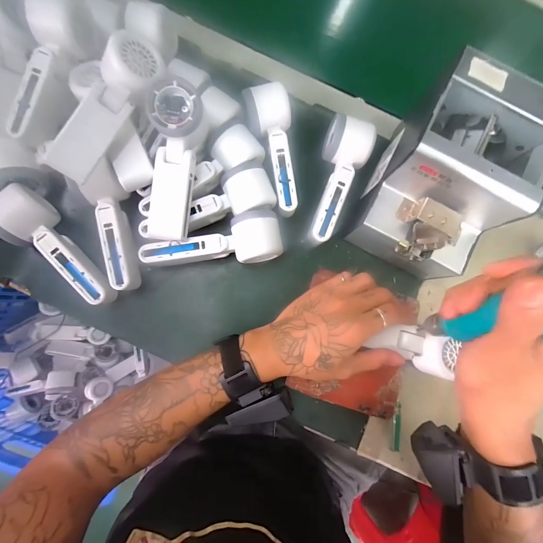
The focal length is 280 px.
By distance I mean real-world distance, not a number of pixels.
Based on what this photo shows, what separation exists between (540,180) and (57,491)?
514 millimetres

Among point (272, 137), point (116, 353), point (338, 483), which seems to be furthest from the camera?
point (116, 353)

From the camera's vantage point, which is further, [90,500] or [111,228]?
[111,228]

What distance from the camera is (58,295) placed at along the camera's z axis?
13.94 inches

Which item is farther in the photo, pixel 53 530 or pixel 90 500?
pixel 90 500

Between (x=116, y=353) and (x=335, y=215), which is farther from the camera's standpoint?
(x=116, y=353)

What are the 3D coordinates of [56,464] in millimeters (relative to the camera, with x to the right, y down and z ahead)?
(-197, 177, 261)

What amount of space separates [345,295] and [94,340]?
2.277 feet

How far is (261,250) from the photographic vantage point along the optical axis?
344mm

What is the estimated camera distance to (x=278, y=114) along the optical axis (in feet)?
1.183

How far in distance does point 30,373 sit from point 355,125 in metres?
0.867

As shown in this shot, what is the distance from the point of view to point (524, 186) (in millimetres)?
254

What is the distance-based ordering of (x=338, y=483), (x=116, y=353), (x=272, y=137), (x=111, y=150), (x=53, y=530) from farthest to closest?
(x=116, y=353) → (x=338, y=483) → (x=272, y=137) → (x=111, y=150) → (x=53, y=530)

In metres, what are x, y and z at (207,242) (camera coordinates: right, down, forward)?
(-0.076, -0.034, 0.335)

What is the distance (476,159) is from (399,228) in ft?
0.307

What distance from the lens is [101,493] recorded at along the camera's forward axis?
271 mm

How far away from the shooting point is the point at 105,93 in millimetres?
291

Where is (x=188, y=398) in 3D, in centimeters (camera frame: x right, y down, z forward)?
(-8.3, 12.7, 28.5)

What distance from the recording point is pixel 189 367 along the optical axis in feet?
0.985

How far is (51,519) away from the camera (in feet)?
0.743

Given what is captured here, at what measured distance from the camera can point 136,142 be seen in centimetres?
32.2

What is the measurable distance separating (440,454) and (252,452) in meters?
0.259

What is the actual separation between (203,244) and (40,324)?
0.633 meters
